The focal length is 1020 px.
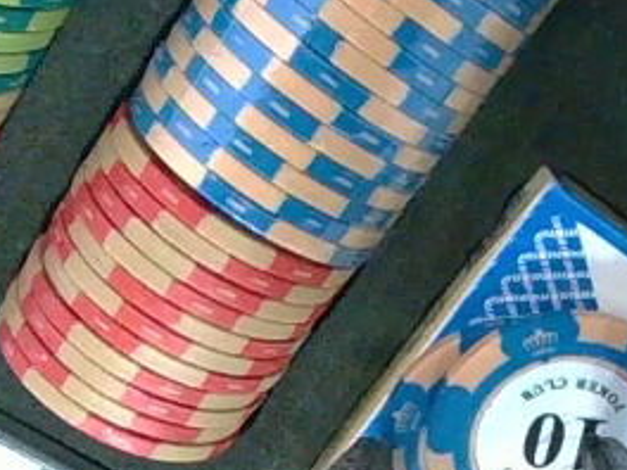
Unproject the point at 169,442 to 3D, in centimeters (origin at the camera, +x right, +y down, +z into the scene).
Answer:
(-2.0, 3.0, 14.8)

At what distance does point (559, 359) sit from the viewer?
0.468 feet

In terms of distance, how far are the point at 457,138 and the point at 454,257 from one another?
0.02 meters

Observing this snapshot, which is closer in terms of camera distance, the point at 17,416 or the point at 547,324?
the point at 547,324

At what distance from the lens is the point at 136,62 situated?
0.15m

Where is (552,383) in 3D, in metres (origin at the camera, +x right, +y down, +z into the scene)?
(0.034, 0.021, 0.143)

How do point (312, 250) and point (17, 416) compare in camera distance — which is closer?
point (312, 250)

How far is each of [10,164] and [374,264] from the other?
0.05 m

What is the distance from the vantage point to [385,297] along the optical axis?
0.15m

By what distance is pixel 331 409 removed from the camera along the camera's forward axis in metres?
0.16

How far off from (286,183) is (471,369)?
38mm

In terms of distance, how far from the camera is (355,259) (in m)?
0.15

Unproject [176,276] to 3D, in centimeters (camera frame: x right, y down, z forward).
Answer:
(-1.7, 0.6, 13.7)

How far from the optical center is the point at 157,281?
13.8 centimetres

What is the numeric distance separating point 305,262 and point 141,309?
2.2cm

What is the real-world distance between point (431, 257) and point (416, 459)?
3.0 cm

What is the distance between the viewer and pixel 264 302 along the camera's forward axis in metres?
0.14

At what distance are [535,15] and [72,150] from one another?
2.63 inches

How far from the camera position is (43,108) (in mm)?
151

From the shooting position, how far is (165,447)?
14.8 cm
